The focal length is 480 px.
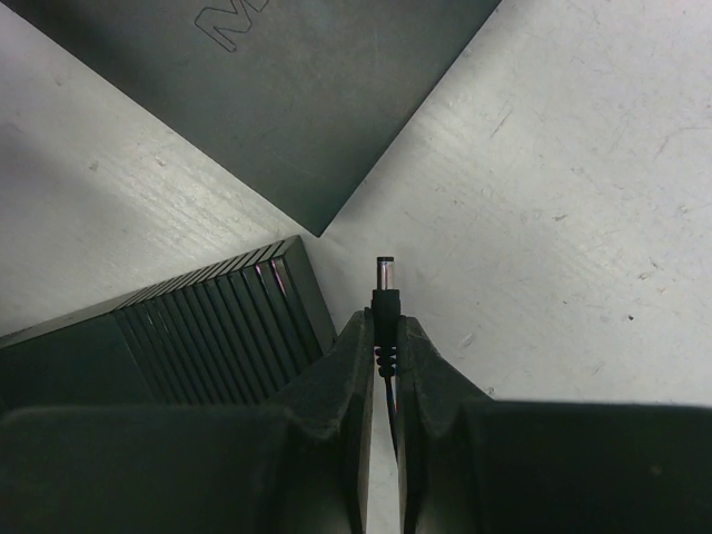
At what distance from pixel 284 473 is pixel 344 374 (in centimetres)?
5.6

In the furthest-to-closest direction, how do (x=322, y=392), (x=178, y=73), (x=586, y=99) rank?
(x=586, y=99)
(x=178, y=73)
(x=322, y=392)

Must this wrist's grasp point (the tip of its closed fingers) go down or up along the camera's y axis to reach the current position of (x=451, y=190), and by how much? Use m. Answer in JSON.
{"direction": "up", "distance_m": 0.042}

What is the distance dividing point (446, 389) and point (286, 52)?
0.292ft

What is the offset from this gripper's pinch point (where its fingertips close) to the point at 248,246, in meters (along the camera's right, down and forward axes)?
(-0.043, -0.025, 0.008)

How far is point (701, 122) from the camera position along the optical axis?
14.4 centimetres

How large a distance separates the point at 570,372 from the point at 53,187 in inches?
7.04

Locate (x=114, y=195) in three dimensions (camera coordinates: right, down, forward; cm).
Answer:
(-7.4, -2.2, 15.4)

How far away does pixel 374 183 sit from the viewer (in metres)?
0.151

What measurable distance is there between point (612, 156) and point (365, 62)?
0.279 ft

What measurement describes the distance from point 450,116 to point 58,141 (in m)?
0.118

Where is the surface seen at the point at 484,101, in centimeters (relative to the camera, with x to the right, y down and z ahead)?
(3.9, -5.0, 14.5)

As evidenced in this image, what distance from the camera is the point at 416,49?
4.69 inches

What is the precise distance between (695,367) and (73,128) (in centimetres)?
22.0

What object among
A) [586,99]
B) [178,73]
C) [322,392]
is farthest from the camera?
[586,99]

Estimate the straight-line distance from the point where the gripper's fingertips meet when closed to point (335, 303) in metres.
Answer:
0.020

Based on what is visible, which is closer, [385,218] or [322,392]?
[322,392]

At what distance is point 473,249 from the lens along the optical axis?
15.5cm

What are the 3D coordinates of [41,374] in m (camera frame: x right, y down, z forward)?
(-0.086, 0.030, 0.139)

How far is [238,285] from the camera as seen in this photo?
0.126m

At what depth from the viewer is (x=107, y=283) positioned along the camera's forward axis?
0.161 m

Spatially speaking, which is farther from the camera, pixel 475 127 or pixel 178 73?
pixel 475 127

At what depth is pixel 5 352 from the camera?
0.138 meters

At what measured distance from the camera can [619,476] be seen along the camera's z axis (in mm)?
29

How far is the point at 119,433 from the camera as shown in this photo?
3.3 cm

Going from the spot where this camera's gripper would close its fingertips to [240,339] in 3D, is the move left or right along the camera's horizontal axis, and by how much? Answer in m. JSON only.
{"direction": "left", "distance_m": 0.039}

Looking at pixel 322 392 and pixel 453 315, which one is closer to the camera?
pixel 322 392
